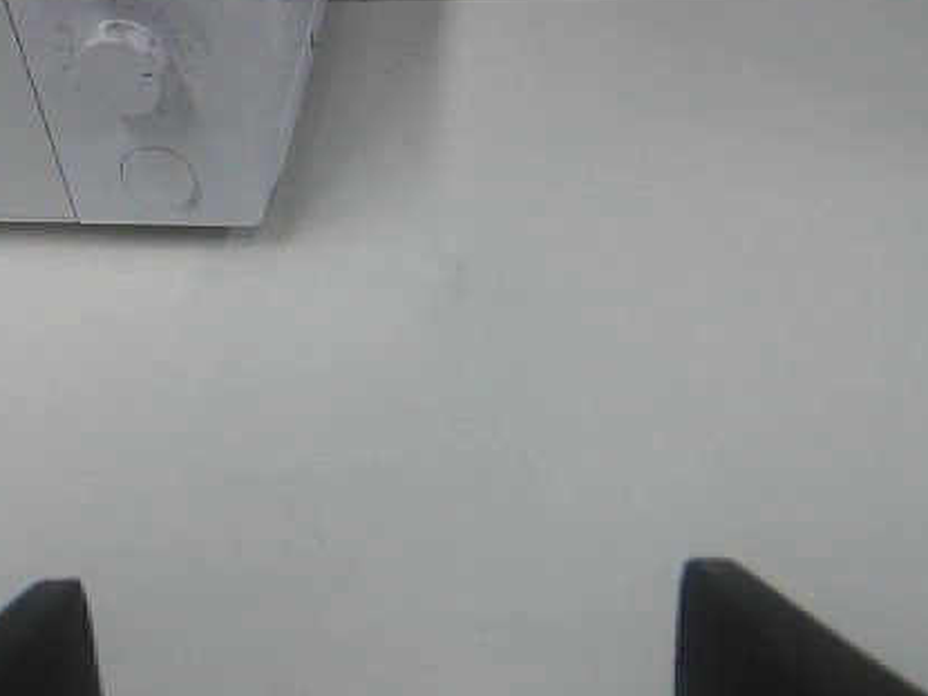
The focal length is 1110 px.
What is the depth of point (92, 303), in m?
0.525
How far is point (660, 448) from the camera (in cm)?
45.9
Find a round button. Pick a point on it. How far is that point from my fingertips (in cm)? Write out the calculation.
Where the fingertips would meet: pixel (368, 644), depth ≈ 12.0 cm
Round button: pixel (159, 177), depth ≈ 52.0 cm
Forward = object depth - fingertip depth = 52.0 - 12.0 = 40.0 cm
Right of the fingertips ≈ -9.6 cm
Down from the fingertips ≈ -11.3 cm
Distance = √(forward² + right² + down²) = √(40.0² + (-9.6)² + (-11.3)²) = 42.7 cm
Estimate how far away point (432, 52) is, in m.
0.673
